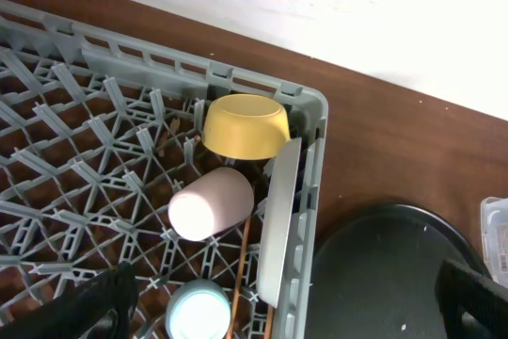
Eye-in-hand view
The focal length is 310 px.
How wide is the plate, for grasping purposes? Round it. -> ~1 inch.
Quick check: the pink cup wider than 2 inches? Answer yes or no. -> Yes.
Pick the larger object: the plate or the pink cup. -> The plate.
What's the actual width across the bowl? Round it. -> ~4 inches.
